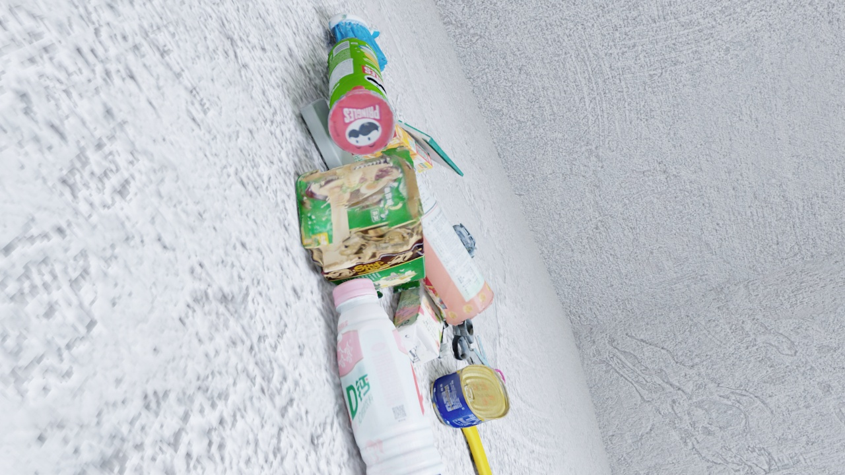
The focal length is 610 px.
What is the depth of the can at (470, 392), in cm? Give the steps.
Edge pixels: (431, 397), (508, 397)
True size across the line of sight ≈ 10.2 cm
Size in pixels = 508 - 431 = 77 px
Distance = focal length * true size / size in pixels = 610 * 10.2 / 77 = 80.8 cm
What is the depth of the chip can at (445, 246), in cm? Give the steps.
Edge pixels: (417, 177), (493, 299)
True size across the line of sight ≈ 16.9 cm
Size in pixels = sqrt((493 - 417)^2 + (299 - 177)^2) = 144 px
Distance = focal length * true size / size in pixels = 610 * 16.9 / 144 = 71.6 cm
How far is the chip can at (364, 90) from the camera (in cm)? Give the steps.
Edge pixels: (360, 39), (360, 154)
True size across the line of sight ≈ 13.9 cm
Size in pixels = 154 - 39 = 115 px
Distance = focal length * true size / size in pixels = 610 * 13.9 / 115 = 73.7 cm
